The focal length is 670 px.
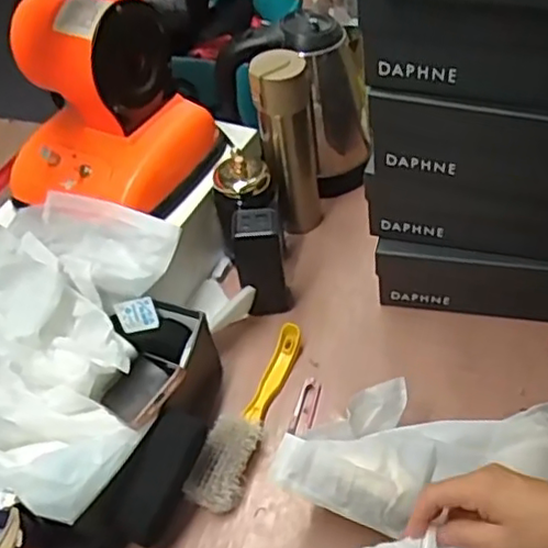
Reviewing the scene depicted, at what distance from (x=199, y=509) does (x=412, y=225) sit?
38.2cm

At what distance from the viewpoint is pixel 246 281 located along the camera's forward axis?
2.696 feet

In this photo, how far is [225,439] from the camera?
70.6 cm

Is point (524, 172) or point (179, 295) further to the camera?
point (179, 295)

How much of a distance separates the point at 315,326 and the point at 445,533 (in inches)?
14.82

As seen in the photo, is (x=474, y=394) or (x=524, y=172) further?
(x=474, y=394)

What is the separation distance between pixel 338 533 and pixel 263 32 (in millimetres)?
601

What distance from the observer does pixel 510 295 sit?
0.774m

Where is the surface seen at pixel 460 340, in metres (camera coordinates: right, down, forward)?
(0.230, 0.082, 0.796)

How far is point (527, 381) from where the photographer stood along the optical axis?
2.425 ft

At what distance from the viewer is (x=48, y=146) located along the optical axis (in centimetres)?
82.0

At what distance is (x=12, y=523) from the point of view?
0.554 meters

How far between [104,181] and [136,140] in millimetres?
61

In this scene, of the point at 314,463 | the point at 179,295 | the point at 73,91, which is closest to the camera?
the point at 314,463

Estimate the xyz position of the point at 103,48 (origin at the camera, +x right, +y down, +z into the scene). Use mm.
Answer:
(-167, -228, 762)

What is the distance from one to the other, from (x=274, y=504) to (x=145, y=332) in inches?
9.41

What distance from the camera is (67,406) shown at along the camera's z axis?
2.384ft

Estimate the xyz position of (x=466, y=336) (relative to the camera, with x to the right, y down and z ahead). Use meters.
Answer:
(0.238, 0.077, 0.799)

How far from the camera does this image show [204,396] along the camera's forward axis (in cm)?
75.7

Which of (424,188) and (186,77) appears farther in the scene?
(186,77)

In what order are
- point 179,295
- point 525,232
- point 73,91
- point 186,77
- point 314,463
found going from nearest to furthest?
point 314,463 < point 525,232 < point 73,91 < point 179,295 < point 186,77

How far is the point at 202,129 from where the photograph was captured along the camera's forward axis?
34.63 inches

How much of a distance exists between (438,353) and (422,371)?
0.036 meters
